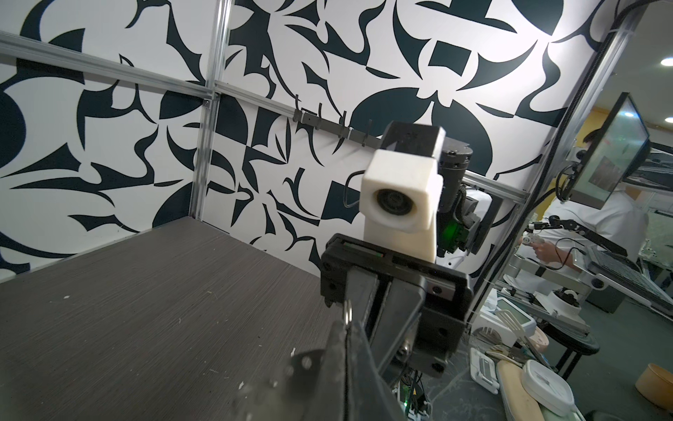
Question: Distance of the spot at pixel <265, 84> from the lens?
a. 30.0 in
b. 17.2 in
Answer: a. 30.0 in

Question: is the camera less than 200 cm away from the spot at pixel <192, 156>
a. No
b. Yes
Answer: b. Yes

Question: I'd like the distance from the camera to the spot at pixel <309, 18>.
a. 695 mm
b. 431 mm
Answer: a. 695 mm

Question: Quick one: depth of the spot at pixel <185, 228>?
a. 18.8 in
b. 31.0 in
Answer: b. 31.0 in

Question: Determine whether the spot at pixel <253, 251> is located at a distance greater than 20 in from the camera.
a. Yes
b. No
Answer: a. Yes

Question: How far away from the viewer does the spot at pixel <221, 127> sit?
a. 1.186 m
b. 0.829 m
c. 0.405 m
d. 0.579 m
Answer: b. 0.829 m

